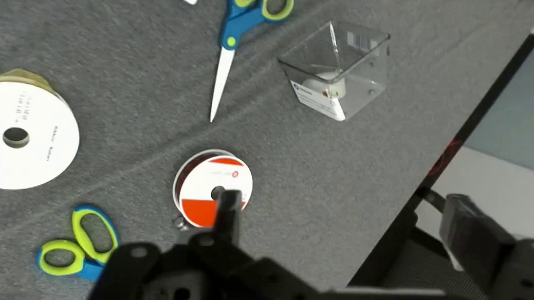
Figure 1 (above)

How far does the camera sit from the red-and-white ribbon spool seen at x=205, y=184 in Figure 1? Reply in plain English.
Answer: I'd estimate 458mm.
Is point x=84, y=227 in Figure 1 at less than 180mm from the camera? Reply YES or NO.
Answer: NO
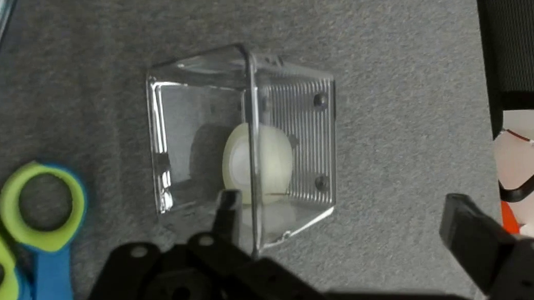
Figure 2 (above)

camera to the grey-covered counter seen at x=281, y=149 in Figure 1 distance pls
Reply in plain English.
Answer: Maybe 533mm.
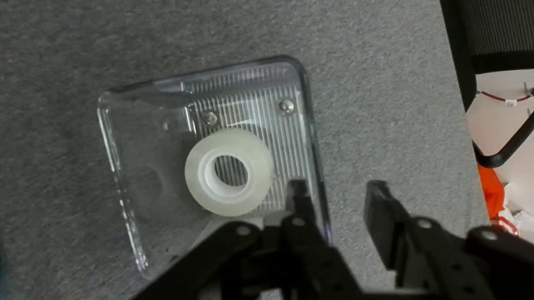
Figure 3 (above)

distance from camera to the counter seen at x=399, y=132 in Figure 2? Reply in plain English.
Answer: The camera is 398mm from the counter seen at x=399, y=132 in Figure 2.
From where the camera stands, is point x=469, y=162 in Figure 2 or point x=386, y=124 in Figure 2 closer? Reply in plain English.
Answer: Point x=386, y=124 in Figure 2.
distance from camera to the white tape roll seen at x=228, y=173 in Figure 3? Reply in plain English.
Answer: Close to 240mm.
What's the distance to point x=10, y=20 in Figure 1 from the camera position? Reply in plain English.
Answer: It's about 327mm away.
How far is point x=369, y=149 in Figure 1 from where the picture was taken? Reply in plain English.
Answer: Around 635mm.
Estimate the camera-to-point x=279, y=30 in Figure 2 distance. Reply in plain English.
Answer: The depth is 301mm.
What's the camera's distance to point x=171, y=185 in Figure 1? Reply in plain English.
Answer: The camera is 460mm from point x=171, y=185 in Figure 1.
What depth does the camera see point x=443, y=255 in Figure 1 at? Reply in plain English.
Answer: Maybe 1252mm.
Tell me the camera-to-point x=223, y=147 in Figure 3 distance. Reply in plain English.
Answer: I'd estimate 226mm.
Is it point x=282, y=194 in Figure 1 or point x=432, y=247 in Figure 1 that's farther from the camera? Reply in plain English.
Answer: Point x=432, y=247 in Figure 1 is farther.
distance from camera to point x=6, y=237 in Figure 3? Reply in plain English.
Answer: Around 193mm.
